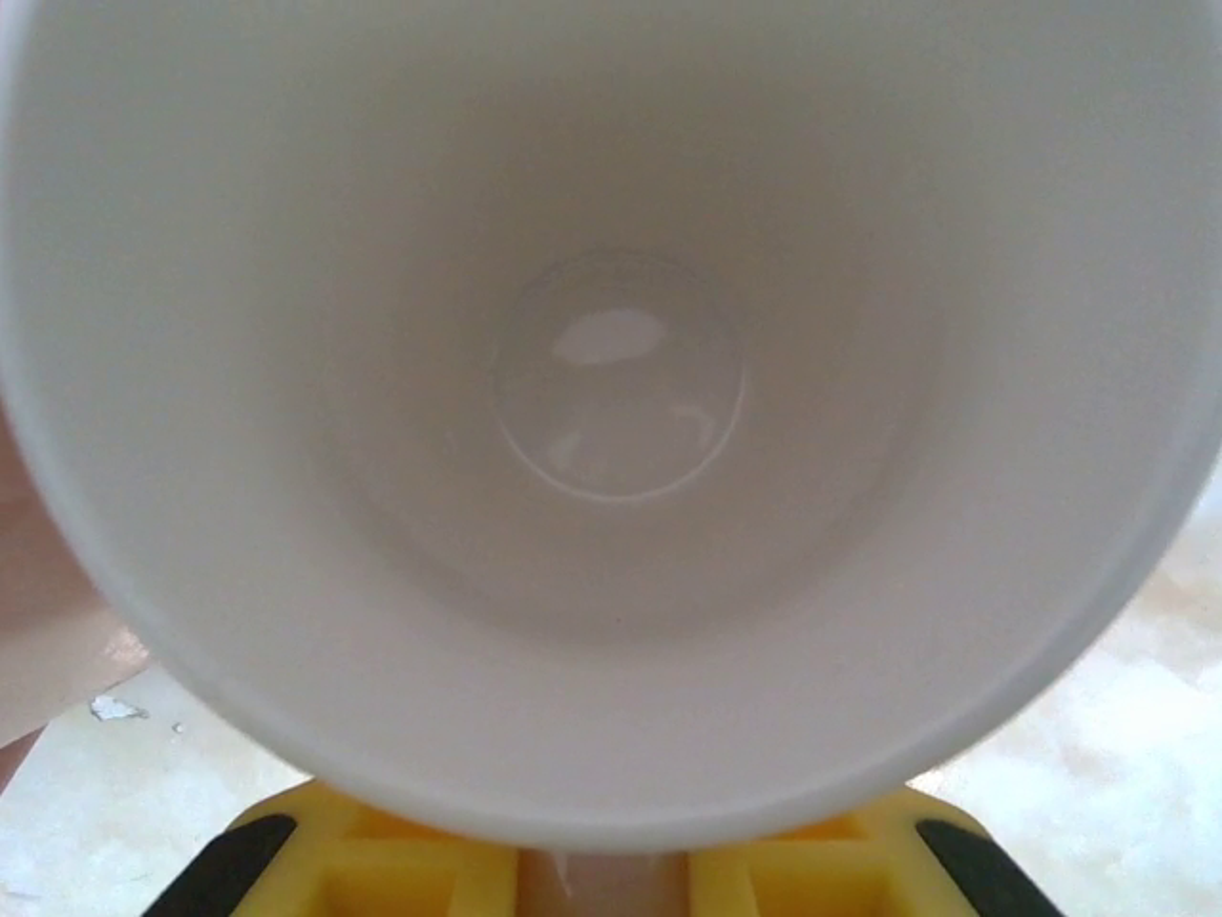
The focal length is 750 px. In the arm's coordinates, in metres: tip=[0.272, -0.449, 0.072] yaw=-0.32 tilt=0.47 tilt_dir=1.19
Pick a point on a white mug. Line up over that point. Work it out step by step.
White mug: pixel (611, 383)
Where the gripper would land: (604, 739)
Offset right in the picture ≈ 0.003 m
Offset up in the picture ≈ 0.049 m
Picture right, in the arm's axes = (cos(yaw), sin(yaw)) = (cos(-0.32), sin(-0.32)) = (0.949, -0.315)
Picture up, in the arm's axes = (-sin(yaw), cos(yaw)) = (0.315, 0.949)
Move = offset right * picture right + offset up * picture up = 0.003 * (0.949, -0.315) + 0.049 * (0.315, 0.949) = (0.018, 0.046) m
Target = tip + move = (0.272, -0.449) + (0.018, 0.046) = (0.290, -0.403) m
Length of the move = sqrt(0.018^2 + 0.046^2) = 0.049 m
Lined up before moving (within 0.02 m)? 0.049 >= 0.02, so no
